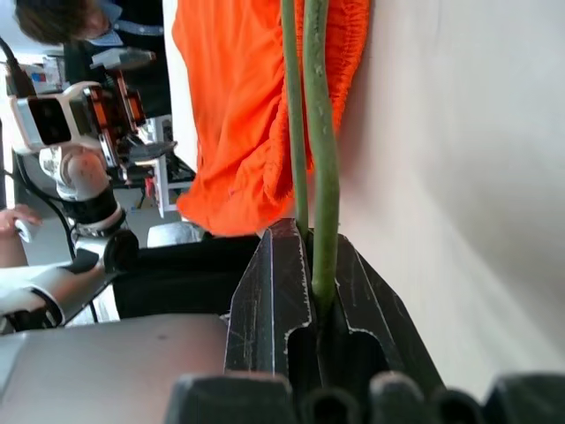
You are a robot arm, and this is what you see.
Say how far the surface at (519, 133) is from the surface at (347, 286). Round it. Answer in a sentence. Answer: As the crow flies, the surface at (519, 133) to the surface at (347, 286) is 3 in.
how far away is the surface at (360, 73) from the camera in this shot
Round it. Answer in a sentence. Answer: Along the camera's viewing axis, the surface at (360, 73) is 6 in out.
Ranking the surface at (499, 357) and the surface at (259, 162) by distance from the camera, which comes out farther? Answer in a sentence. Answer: Between the surface at (499, 357) and the surface at (259, 162), the more distant from the lens is the surface at (259, 162).
